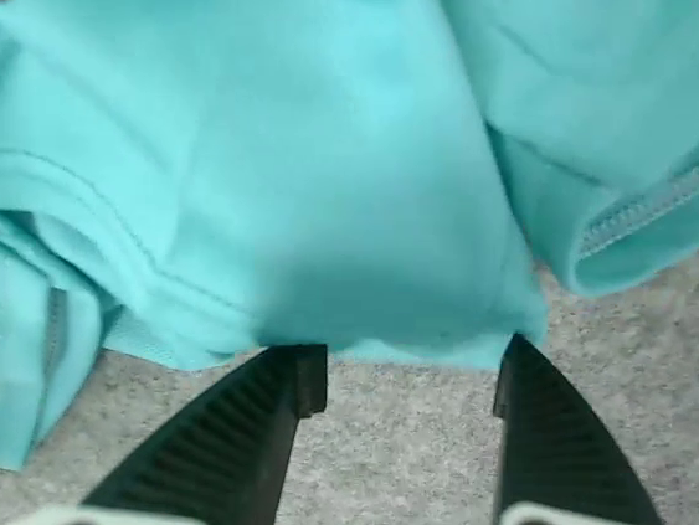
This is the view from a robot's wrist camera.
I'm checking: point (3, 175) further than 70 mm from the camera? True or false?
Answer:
true
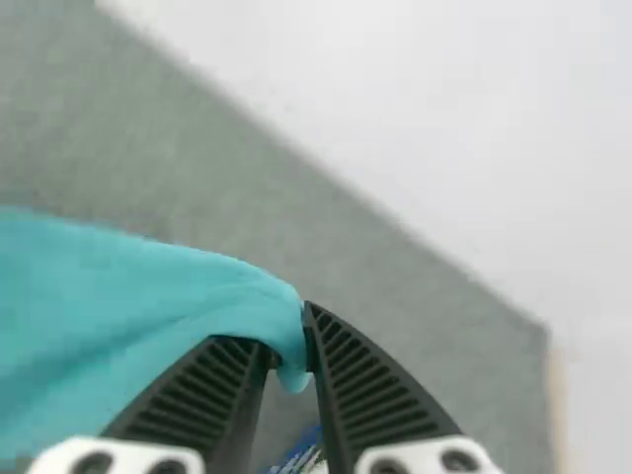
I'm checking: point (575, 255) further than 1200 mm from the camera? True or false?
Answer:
false
